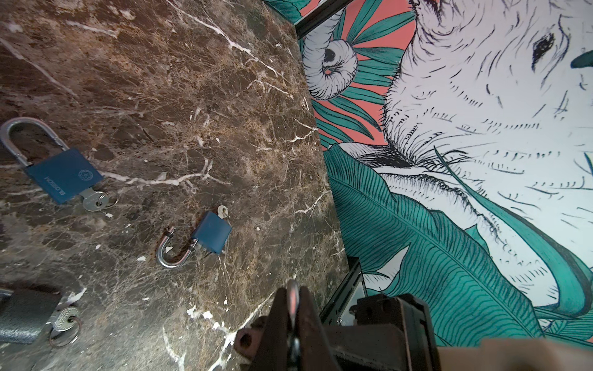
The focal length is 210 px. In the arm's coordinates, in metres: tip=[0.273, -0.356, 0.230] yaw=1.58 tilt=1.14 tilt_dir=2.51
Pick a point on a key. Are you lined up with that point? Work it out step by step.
Key: pixel (292, 290)
Where the gripper would land, going straight down: (124, 279)
Error right in the picture ≈ -0.008 m (as if seen from straight overhead; perspective puts the point's pixel right of the landing spot)
Error up in the picture ≈ 0.004 m
Picture right, in the arm's axes = (cos(yaw), sin(yaw)) = (cos(1.58), sin(1.58)) = (-0.009, 1.000)
Picture up, in the arm's axes = (-sin(yaw), cos(yaw)) = (-1.000, -0.009)
Move = error right × picture right + error up × picture up = -0.008 × (-0.009, 1.000) + 0.004 × (-1.000, -0.009) = (-0.004, -0.008) m
Target = tip + move = (0.273, -0.356) + (-0.004, -0.008) = (0.269, -0.364) m
Distance to move = √((-0.004)² + (-0.008)²) = 0.009 m
Lined up (within 0.02 m)? 0.009 < 0.02, so yes
